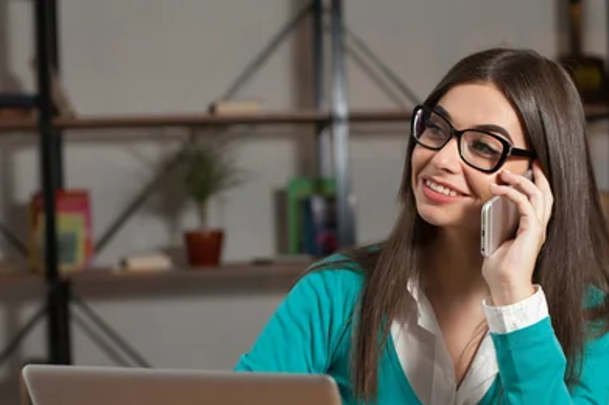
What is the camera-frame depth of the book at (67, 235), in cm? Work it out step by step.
Edge pixels: (64, 189), (64, 271)
Actual span parallel to the image plane ≈ 24.9 cm
Apparent span = 271 - 189 = 82 px
Focal length ≈ 1290 px
Distance from the camera = focal length × actual span / apparent span = 1290 × 24.9 / 82 = 391.7 cm
